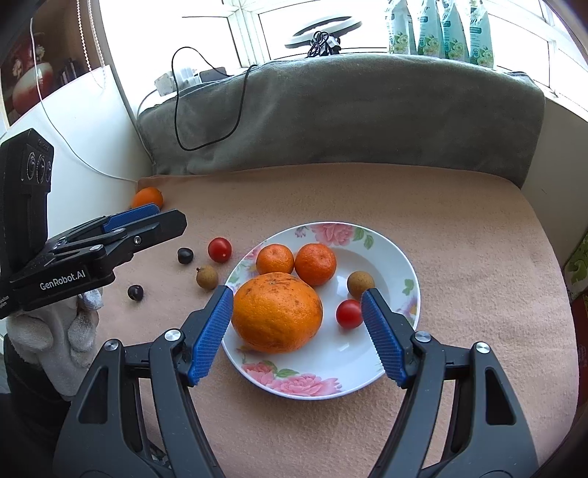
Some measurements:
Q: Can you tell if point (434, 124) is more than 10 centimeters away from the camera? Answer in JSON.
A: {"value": true}
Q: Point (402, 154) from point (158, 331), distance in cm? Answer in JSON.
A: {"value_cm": 42}
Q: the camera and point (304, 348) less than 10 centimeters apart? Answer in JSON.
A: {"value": false}
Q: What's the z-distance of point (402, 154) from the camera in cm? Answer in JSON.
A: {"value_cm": 32}
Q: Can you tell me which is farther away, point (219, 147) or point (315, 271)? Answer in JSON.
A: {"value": "point (219, 147)"}
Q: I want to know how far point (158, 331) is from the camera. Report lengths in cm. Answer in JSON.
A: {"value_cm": 22}
